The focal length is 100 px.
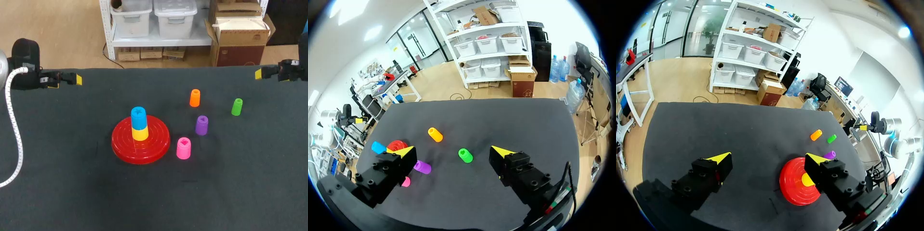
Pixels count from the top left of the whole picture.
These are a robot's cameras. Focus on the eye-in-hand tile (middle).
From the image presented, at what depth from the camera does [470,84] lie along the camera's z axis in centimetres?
185.5

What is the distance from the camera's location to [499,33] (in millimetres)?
1251

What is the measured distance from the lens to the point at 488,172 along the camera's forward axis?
0.22 metres

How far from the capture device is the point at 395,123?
54.5cm

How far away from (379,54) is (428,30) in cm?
270.5

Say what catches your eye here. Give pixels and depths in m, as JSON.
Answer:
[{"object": "green cylinder", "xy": [465, 155], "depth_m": 0.229}]

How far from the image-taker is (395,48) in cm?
371.7

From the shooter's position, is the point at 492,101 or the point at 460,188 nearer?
the point at 460,188

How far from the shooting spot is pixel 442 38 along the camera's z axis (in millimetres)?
3205

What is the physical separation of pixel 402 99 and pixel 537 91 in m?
3.20

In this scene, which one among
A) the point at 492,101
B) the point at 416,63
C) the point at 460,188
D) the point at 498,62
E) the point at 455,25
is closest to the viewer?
the point at 460,188

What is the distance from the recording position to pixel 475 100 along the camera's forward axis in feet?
1.36

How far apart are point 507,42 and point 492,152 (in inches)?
55.18

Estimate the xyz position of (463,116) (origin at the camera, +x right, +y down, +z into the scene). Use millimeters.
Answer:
(29, 14, 383)

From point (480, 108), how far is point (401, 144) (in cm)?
35.3

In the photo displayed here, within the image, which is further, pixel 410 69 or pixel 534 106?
pixel 410 69

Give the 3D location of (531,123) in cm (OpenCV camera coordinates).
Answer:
(23.3, 3.6, 25.2)

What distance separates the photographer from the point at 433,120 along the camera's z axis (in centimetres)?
43.2
